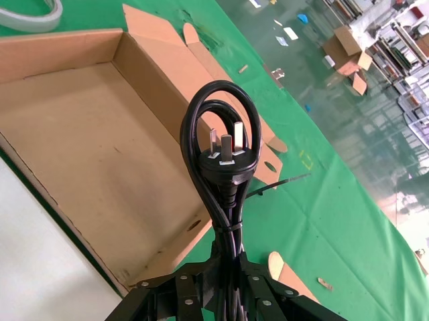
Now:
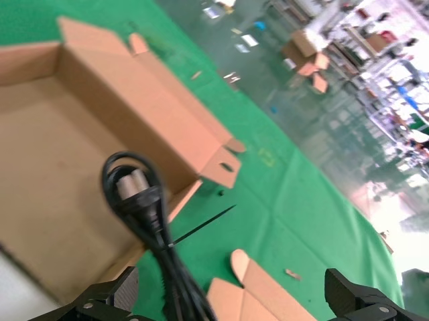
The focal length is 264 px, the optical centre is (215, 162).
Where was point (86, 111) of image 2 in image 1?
[140, 98]
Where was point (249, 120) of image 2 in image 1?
[292, 120]
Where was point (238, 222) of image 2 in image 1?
[275, 224]
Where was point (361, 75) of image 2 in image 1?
[405, 79]
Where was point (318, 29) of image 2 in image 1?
[365, 27]
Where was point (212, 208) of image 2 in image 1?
[251, 207]
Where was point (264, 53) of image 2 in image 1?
[303, 48]
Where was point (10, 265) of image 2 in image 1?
[70, 243]
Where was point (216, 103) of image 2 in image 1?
[261, 100]
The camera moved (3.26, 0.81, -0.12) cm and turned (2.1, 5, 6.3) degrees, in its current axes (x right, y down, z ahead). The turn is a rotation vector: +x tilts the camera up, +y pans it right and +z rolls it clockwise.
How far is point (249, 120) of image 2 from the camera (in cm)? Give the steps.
Same point in image 1: (292, 120)
Lens distortion: small
Without the rotation = (292, 120) rotated by (-2.1, -5, -6.3) degrees = (263, 124)
Disparity in x = 263 - 249 = 14 px
Pixels from centre = 263 - 215 = 48 px
Depth = (focal length · move right - pixels from centre · move ahead) / disparity = (264 · 3.26 - 48 · (-0.12)) / 14 = (860.64 - (-5.76)) / 14 = 866.4 / 14 = 61.9 cm
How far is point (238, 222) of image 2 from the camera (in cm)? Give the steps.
Same point in image 1: (275, 224)
Lens distortion: small
Without the rotation = (275, 224) rotated by (-2.1, -5, -6.3) degrees = (259, 227)
Disparity in x = 259 - 238 = 21 px
Pixels from centre = 259 - 215 = 44 px
Depth = (focal length · move right - pixels from centre · move ahead) / disparity = (264 · 3.26 - 44 · (-0.12)) / 21 = (860.64 - (-5.28)) / 21 = 865.92 / 21 = 41.2 cm
